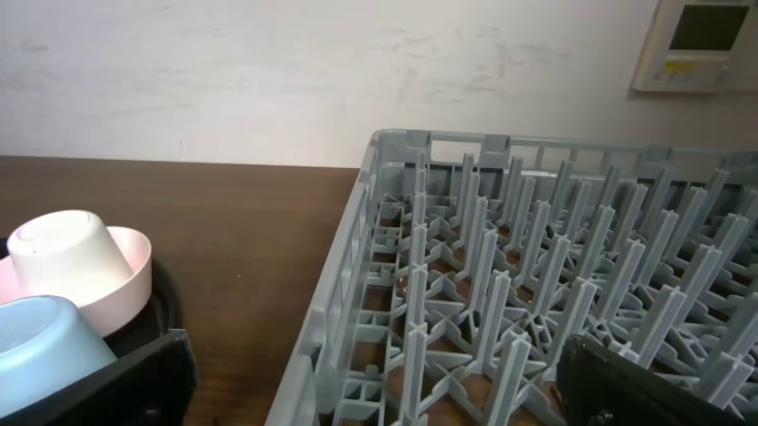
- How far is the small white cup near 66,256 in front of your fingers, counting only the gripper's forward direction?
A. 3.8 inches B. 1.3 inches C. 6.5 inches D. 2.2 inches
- C
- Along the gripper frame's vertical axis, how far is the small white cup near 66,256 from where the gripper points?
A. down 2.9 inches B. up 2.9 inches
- A
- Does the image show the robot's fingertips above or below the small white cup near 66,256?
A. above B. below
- B
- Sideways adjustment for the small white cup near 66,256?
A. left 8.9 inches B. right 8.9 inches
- A
